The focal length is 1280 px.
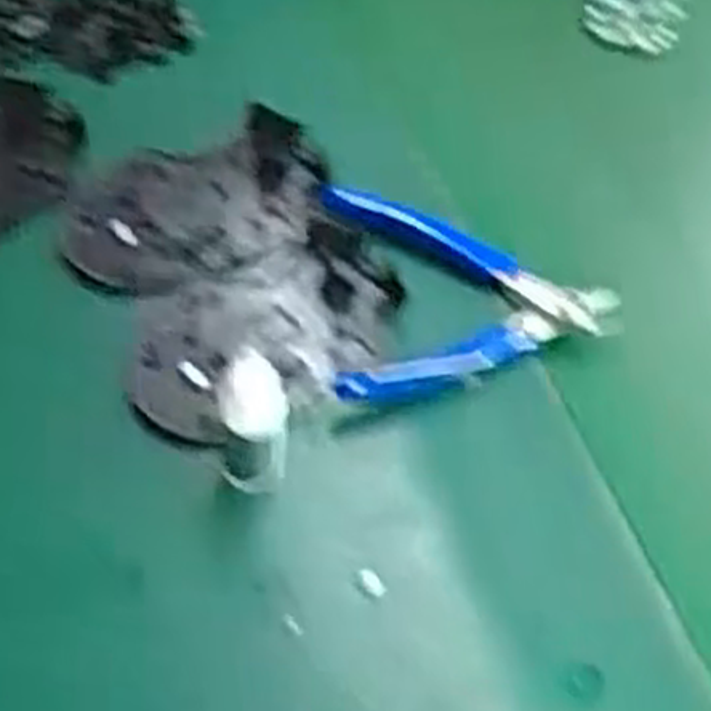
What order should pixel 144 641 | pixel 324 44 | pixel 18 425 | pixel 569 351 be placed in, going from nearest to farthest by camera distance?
pixel 144 641 → pixel 18 425 → pixel 569 351 → pixel 324 44

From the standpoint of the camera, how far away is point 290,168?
57.2 centimetres

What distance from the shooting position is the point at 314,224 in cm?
54.9

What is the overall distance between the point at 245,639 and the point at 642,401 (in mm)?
202

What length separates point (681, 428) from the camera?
53.9cm

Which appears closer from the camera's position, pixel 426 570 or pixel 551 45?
pixel 426 570

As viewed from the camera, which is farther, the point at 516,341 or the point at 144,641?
the point at 516,341

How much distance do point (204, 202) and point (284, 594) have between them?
0.189 meters

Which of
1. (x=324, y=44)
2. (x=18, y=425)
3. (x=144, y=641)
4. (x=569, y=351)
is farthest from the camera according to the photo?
(x=324, y=44)

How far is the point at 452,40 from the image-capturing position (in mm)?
644

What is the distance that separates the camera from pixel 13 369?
0.497m

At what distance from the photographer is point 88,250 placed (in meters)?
0.534

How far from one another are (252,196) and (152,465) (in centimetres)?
14.5

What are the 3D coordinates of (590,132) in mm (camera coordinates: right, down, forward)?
(112, -107, 631)

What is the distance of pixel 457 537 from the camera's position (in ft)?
1.560

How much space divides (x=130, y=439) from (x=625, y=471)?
0.199m

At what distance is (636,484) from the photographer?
520 mm

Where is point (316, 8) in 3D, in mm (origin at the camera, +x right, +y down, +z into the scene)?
(-20, -170, 641)

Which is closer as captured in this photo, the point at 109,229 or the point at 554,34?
the point at 109,229

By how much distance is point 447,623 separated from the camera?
1.500 feet

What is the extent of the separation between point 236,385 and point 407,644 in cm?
11.2

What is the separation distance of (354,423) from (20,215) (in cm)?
17.5

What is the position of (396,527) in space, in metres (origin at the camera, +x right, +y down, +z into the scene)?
(0.015, 0.064, 0.474)
